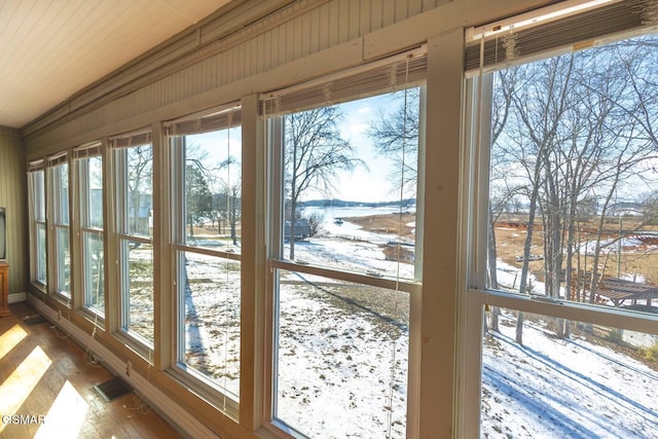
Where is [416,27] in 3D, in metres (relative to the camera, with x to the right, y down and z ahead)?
(0.31, -0.67, 1.11)

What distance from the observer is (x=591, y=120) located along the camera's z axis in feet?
2.95

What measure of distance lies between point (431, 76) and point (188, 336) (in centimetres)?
228

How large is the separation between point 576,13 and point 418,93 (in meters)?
0.47

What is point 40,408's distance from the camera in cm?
235

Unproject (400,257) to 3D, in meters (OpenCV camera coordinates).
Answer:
(0.28, 0.15, 1.26)

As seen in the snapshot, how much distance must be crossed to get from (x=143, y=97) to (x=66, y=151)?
6.01ft

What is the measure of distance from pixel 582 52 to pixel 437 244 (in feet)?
2.26

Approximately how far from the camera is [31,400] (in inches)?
96.6

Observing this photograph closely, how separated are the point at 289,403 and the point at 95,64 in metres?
2.81

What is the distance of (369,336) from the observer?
1.39 meters

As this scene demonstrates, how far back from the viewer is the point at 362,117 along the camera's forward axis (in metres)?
1.37

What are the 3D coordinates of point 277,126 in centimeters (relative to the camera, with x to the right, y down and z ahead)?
(-27, -49, 167)

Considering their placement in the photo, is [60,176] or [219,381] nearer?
[219,381]

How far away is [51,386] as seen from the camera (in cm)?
265

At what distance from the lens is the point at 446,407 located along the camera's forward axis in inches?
42.6

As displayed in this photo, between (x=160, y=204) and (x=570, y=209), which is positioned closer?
(x=570, y=209)

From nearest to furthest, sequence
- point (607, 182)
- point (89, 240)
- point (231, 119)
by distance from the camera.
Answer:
point (607, 182), point (231, 119), point (89, 240)

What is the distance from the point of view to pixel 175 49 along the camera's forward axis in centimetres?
206

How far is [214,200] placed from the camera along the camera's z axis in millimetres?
2088

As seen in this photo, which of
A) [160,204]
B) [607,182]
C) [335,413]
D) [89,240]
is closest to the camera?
[607,182]

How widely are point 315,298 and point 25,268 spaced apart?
572 centimetres

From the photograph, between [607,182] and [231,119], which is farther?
[231,119]
